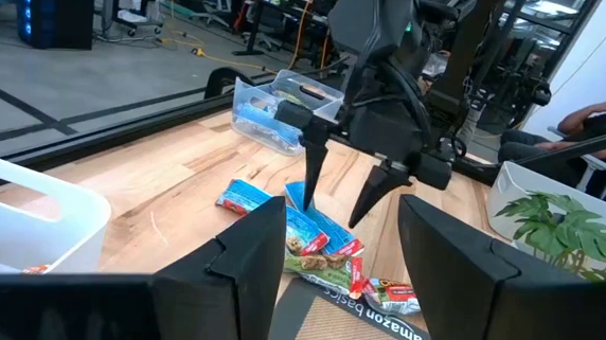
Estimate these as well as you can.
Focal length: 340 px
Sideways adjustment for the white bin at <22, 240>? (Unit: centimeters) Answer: 20.5 cm to the left
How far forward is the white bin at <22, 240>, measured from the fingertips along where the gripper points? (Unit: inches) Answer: 3.8 in
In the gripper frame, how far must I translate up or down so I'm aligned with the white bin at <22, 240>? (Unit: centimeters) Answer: 7.7 cm down
